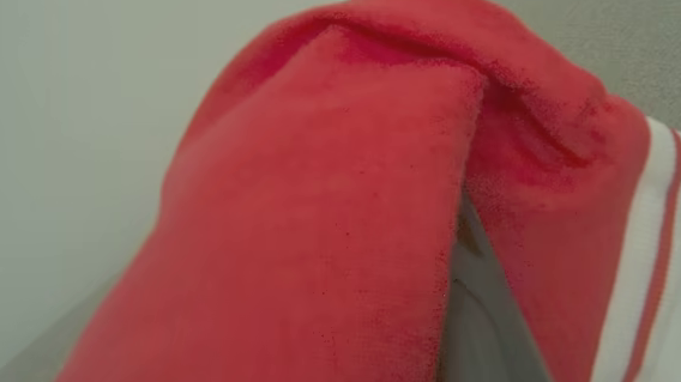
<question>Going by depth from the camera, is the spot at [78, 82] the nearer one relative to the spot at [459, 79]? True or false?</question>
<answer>false</answer>
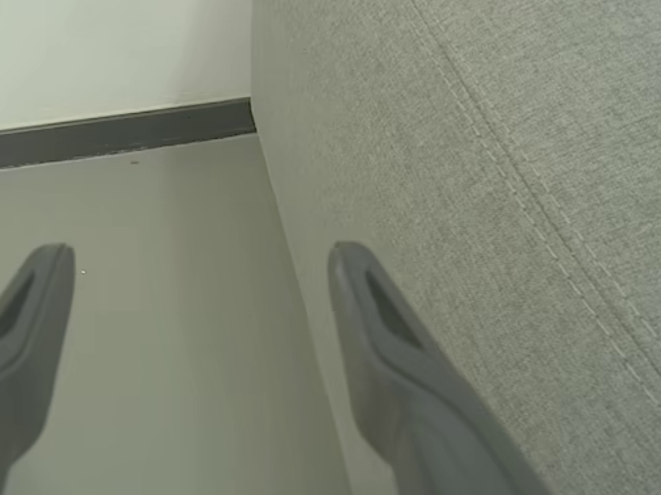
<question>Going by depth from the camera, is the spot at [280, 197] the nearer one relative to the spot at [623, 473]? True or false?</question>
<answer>false</answer>
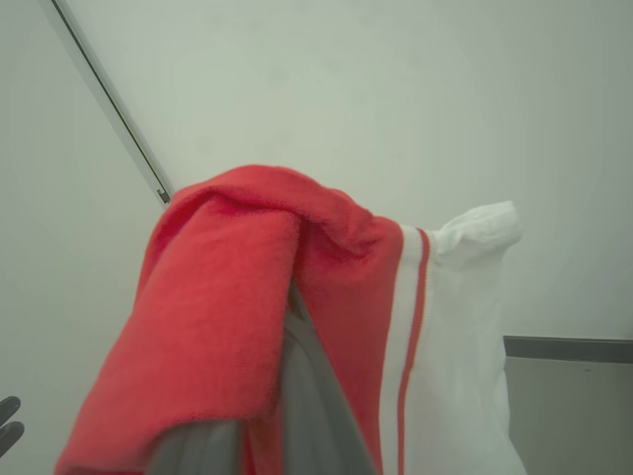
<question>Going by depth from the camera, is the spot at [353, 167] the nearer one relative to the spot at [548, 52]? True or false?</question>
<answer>false</answer>
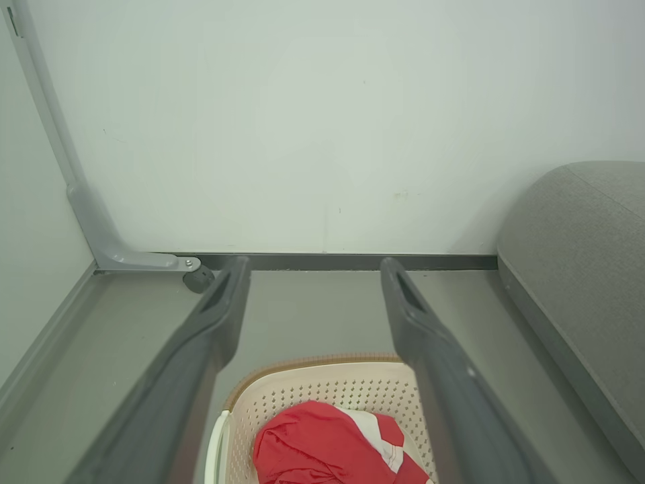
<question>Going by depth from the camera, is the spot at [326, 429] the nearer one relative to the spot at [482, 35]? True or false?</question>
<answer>true</answer>
